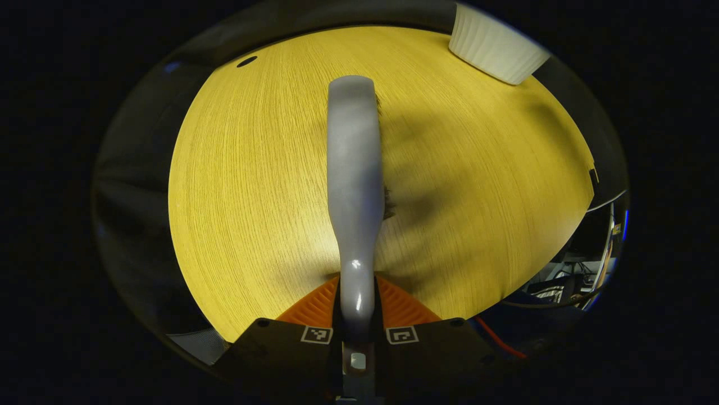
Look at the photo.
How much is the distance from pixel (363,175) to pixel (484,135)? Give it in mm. approx 139 mm
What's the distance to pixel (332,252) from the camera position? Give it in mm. 132 mm.
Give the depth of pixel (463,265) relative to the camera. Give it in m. 0.128 m, roughly.
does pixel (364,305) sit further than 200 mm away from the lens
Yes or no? No.
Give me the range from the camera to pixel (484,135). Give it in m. 0.133 m or so.
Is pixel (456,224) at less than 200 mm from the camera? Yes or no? Yes.
